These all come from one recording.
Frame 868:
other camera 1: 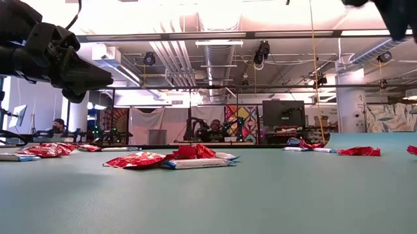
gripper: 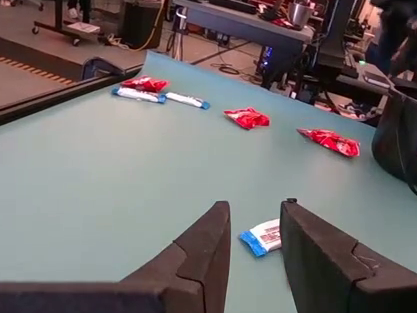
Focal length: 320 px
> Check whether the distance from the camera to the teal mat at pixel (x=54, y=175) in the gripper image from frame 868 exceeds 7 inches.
yes
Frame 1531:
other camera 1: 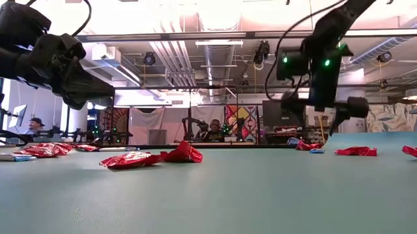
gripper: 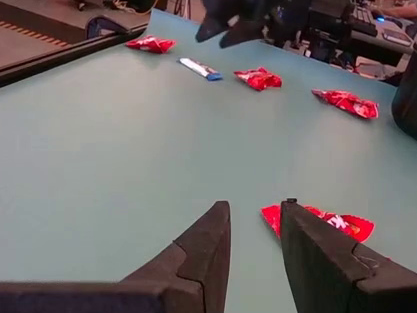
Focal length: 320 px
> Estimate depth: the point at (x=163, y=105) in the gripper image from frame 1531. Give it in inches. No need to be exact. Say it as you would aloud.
eighteen inches
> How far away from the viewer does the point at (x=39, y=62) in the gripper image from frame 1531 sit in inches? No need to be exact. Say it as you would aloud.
eighteen inches
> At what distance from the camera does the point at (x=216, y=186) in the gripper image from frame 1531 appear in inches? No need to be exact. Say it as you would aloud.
thirteen inches
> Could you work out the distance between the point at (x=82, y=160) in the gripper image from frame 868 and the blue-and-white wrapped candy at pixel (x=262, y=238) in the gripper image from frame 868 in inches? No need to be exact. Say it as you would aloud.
nine inches
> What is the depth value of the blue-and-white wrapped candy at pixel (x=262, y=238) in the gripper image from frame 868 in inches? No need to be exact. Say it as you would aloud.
thirteen inches
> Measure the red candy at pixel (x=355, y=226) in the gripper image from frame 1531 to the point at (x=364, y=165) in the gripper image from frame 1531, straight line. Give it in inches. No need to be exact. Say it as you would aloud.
six inches
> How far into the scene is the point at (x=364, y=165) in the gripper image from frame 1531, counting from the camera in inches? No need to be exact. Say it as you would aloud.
sixteen inches
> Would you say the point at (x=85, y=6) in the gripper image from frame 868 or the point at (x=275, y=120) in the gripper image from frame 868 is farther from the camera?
the point at (x=85, y=6) in the gripper image from frame 868
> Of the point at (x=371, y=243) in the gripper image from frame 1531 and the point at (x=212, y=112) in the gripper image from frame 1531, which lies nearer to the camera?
the point at (x=371, y=243) in the gripper image from frame 1531
